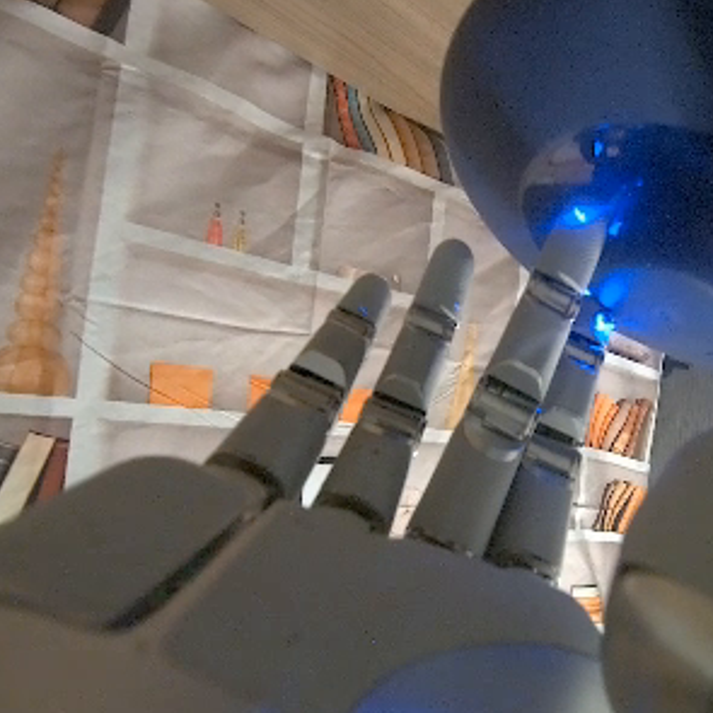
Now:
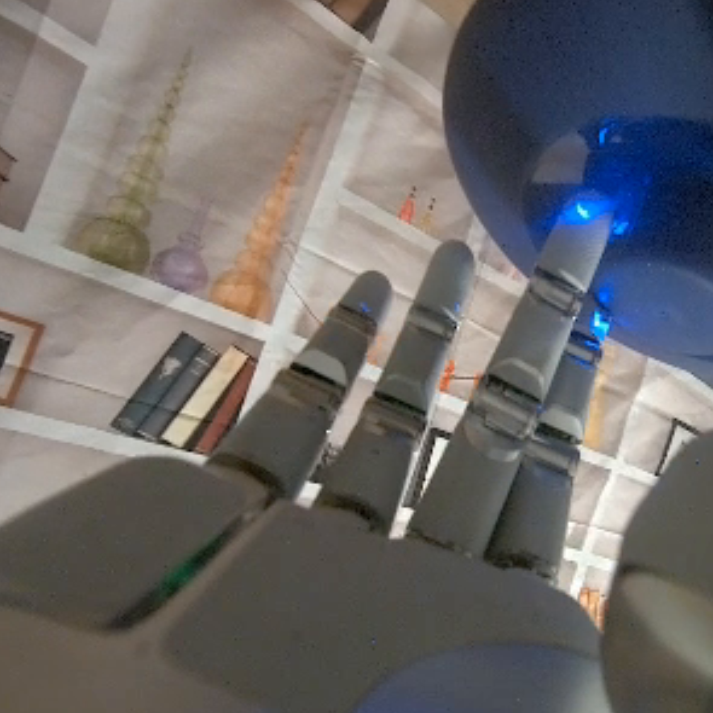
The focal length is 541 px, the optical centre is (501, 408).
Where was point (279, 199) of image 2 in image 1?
[46, 252]
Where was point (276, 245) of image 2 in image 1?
[58, 306]
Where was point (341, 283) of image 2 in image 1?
[155, 329]
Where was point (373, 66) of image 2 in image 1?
[132, 73]
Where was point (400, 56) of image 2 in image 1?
[162, 56]
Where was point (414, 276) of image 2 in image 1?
[240, 302]
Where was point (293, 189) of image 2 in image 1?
[62, 238]
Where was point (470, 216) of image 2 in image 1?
[290, 223]
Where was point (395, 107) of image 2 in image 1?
[172, 117]
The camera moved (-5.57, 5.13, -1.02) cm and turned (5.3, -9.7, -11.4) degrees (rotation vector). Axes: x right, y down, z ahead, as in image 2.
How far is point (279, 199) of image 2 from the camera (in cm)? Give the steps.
Same point in image 1: (46, 252)
Lens distortion: small, but non-square pixels can throw off triangulation
Depth ≈ 56.5 cm
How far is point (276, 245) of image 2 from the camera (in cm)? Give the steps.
Same point in image 1: (58, 306)
Lens distortion: small, but non-square pixels can throw off triangulation
Depth ≈ 56.8 cm
